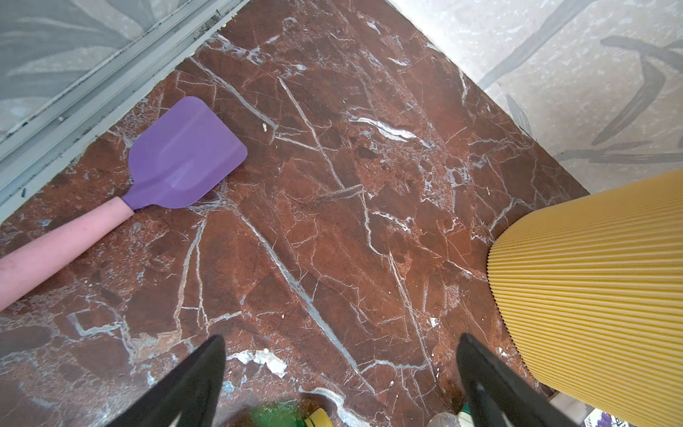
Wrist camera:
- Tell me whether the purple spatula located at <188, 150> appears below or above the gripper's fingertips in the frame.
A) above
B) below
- A) above
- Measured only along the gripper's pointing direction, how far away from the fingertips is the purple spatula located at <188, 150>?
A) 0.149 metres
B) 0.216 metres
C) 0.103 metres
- A) 0.149 metres
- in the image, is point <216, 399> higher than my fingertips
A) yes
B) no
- B) no
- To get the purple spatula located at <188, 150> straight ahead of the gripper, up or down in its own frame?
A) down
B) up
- B) up
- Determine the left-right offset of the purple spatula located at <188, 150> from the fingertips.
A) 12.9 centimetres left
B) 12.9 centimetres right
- A) 12.9 centimetres left
